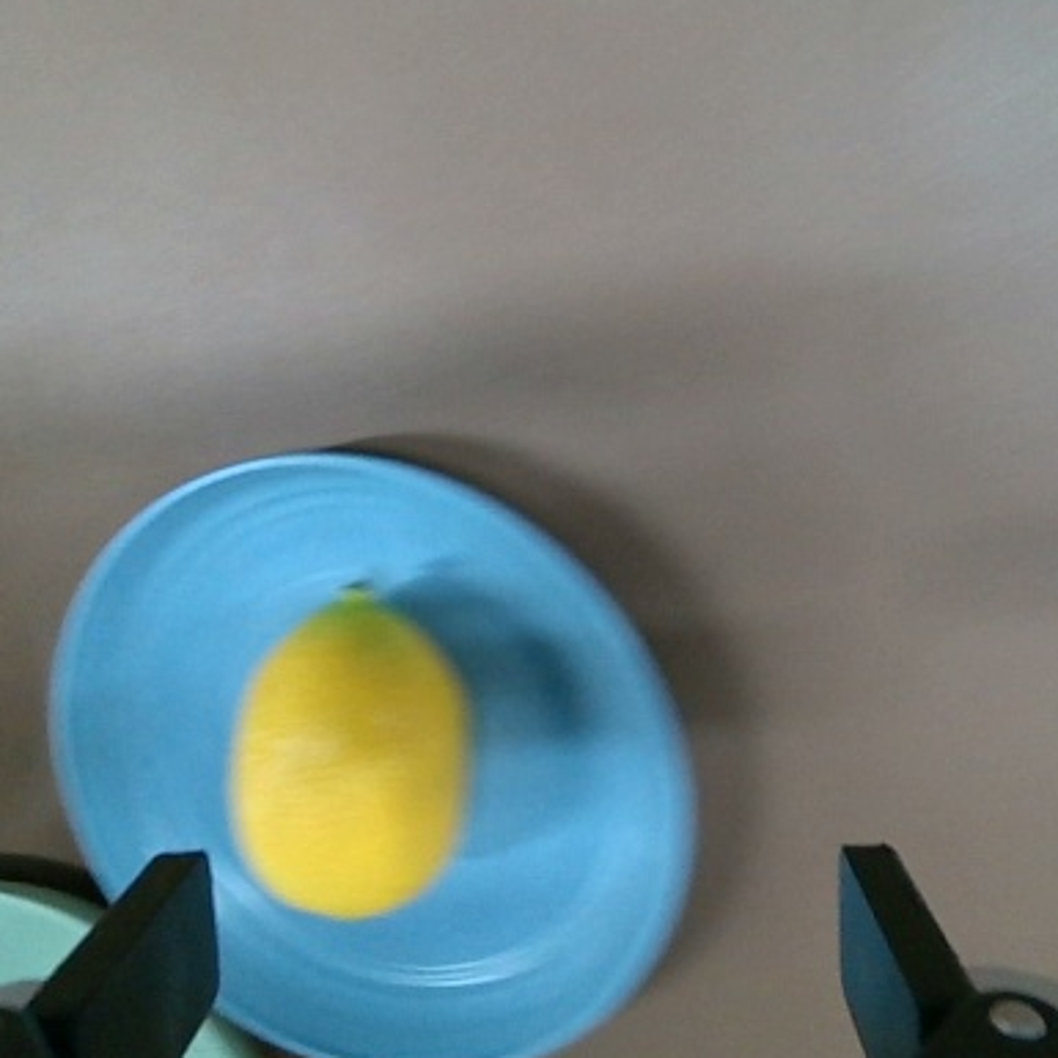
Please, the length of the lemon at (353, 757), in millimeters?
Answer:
I'd guess 88 mm.
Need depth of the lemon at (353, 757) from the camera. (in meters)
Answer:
Estimated at 0.269 m.
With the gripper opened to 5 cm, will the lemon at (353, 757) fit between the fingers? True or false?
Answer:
False
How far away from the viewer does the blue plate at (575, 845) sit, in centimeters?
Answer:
Estimated at 31.5 cm.
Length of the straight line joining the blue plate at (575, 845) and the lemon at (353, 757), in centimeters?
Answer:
About 8.2 cm.
